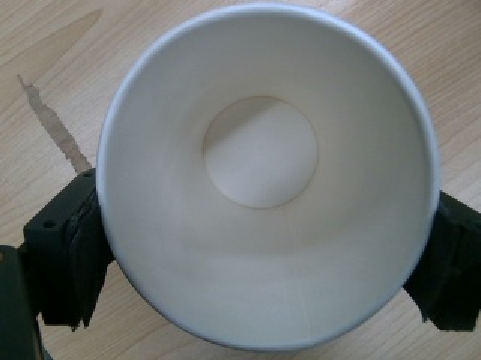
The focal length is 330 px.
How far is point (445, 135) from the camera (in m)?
0.16
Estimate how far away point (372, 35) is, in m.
0.16
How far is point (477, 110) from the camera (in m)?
0.16
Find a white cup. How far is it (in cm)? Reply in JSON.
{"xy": [268, 171], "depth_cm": 14.0}
